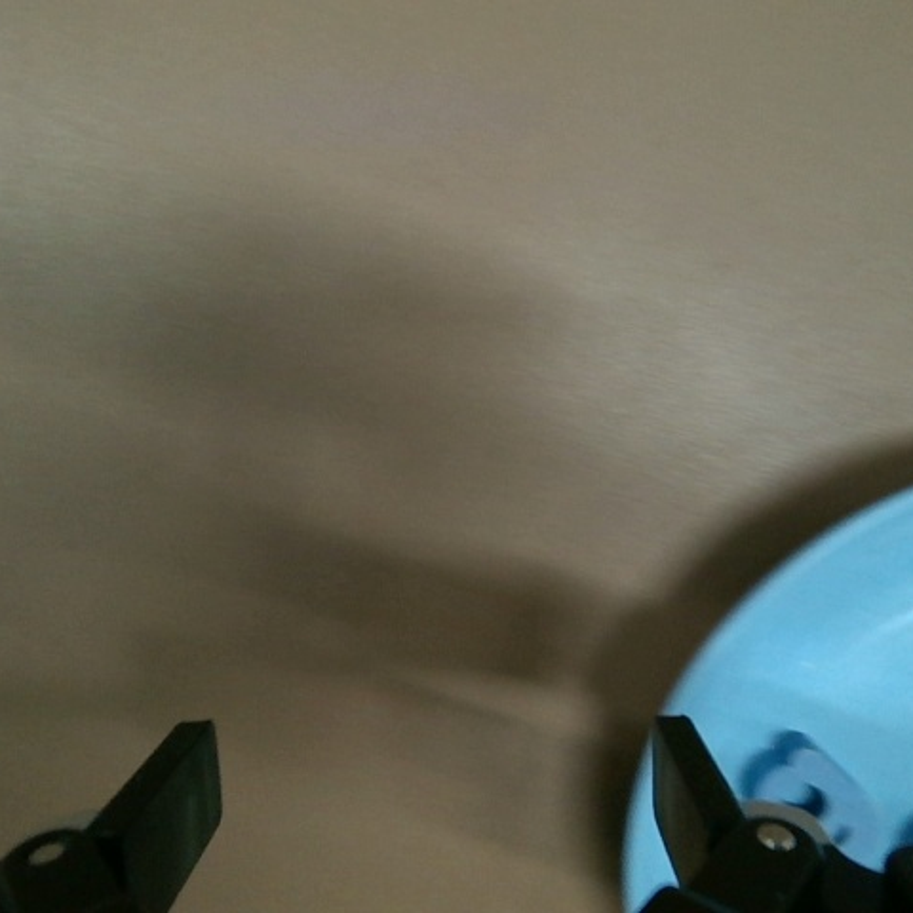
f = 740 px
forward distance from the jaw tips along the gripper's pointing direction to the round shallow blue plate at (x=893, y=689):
1.8 centimetres.
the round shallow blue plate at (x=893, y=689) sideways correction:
Right by 11.3 centimetres.
